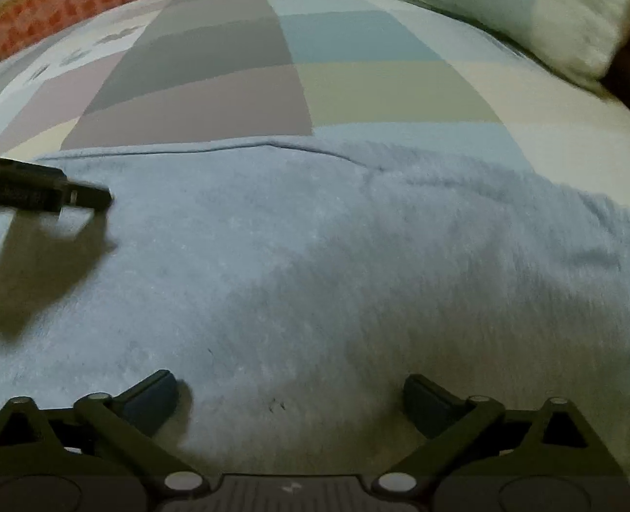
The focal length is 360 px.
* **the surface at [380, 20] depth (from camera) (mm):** 443
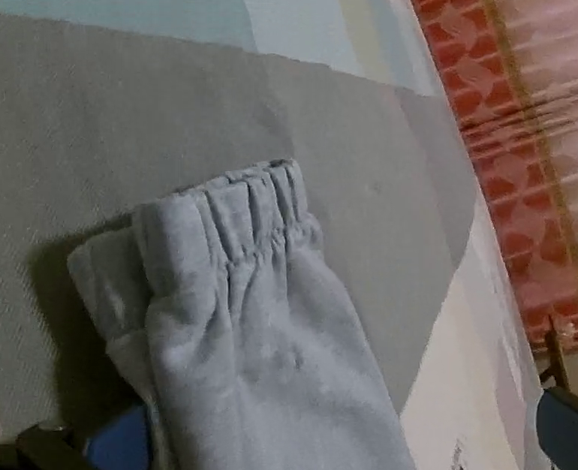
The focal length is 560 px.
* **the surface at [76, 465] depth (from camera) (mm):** 81
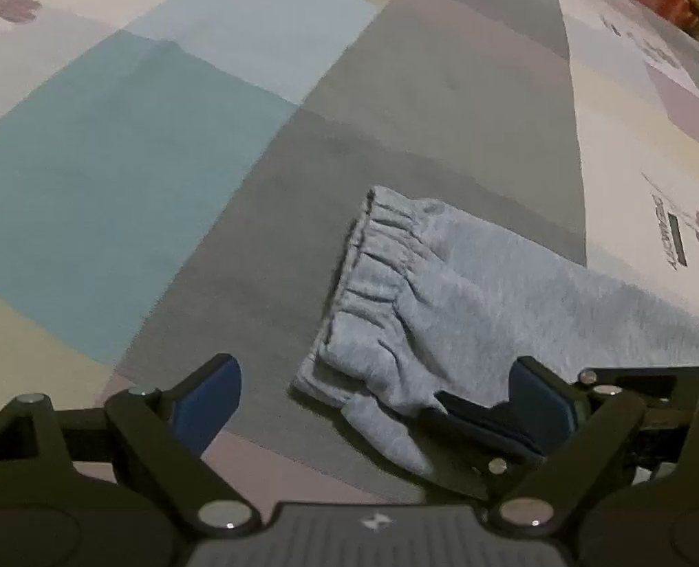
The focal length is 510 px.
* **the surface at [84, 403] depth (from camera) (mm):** 203
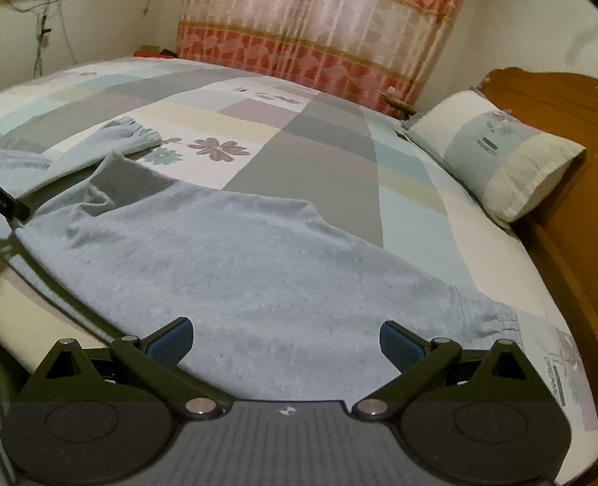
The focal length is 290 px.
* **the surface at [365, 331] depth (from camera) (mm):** 264
